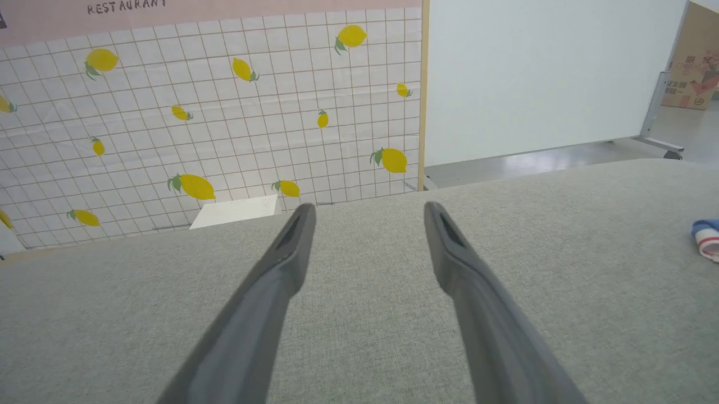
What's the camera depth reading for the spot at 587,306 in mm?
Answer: 190 millimetres
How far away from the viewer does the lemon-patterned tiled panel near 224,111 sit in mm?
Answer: 732 millimetres
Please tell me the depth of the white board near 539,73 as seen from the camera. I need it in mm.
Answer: 1038 millimetres
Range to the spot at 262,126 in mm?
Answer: 767 millimetres
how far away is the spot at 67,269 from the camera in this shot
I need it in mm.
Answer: 291 millimetres
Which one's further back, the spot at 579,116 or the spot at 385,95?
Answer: The spot at 579,116
